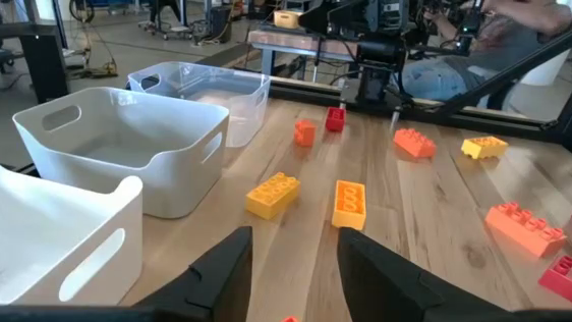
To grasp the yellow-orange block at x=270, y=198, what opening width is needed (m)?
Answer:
0.038 m
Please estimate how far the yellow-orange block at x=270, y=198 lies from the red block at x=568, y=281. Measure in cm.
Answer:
27.3 cm
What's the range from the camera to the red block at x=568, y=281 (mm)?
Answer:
279 mm
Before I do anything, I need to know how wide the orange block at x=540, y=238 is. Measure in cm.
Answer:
3.3 cm
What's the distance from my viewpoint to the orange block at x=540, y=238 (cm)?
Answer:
32.7 cm
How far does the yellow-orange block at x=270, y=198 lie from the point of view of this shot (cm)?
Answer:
34.7 cm
